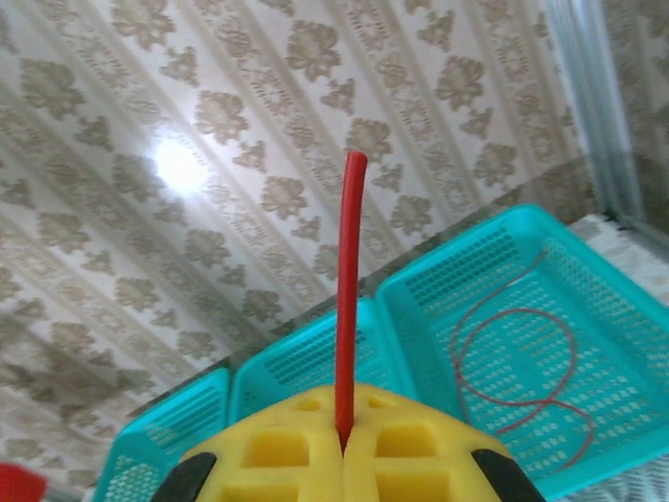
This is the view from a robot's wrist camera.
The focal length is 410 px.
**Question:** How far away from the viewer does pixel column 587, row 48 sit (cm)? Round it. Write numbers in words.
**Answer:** fifty centimetres

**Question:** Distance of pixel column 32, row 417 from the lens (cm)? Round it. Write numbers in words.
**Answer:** seventy-four centimetres

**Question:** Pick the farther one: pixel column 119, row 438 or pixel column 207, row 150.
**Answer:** pixel column 119, row 438

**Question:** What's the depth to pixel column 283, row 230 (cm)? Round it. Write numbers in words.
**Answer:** sixty-one centimetres

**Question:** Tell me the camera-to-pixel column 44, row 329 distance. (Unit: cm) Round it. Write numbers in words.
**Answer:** sixty-four centimetres

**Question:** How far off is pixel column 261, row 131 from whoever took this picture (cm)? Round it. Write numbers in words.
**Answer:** fifty-three centimetres

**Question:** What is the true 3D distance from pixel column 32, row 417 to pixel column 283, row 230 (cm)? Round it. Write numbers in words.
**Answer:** sixty centimetres

